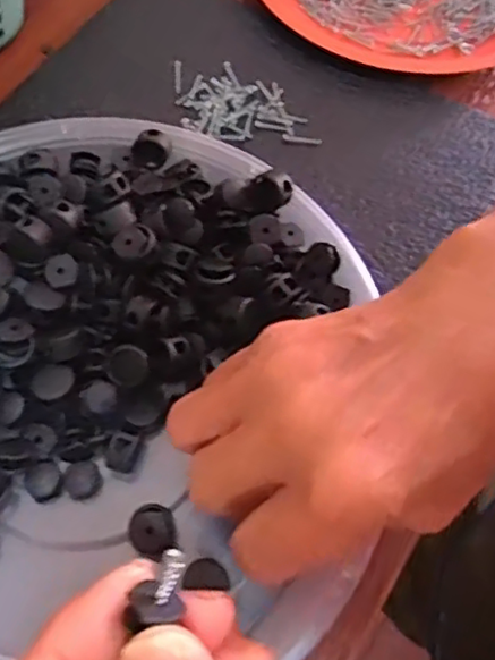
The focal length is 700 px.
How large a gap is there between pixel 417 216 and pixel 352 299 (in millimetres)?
82

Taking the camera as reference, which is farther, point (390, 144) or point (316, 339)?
point (390, 144)

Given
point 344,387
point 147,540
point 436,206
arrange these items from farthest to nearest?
point 436,206
point 147,540
point 344,387

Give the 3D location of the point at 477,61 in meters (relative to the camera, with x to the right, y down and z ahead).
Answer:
(0.134, -0.155, 0.383)

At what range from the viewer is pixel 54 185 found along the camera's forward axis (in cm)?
28.7

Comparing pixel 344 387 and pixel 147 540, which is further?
pixel 147 540

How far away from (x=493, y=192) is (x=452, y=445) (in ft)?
0.63

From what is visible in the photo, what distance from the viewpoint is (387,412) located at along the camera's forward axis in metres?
0.20

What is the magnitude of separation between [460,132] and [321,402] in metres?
0.22

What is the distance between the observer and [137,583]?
181 mm

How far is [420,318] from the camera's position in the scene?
0.706 feet

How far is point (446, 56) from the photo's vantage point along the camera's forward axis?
0.39 meters

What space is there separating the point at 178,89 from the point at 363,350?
216mm

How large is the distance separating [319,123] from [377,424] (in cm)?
21.1

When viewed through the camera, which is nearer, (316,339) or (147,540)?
(316,339)

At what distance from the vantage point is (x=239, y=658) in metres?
0.19

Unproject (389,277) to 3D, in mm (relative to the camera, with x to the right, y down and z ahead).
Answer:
(67, -26, 328)

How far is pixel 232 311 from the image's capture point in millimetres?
282

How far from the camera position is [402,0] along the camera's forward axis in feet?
1.30

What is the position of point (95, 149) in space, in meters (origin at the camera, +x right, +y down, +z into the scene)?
(-0.071, -0.085, 0.316)

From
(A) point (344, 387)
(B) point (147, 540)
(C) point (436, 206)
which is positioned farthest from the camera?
(C) point (436, 206)

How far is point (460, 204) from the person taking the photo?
0.34m
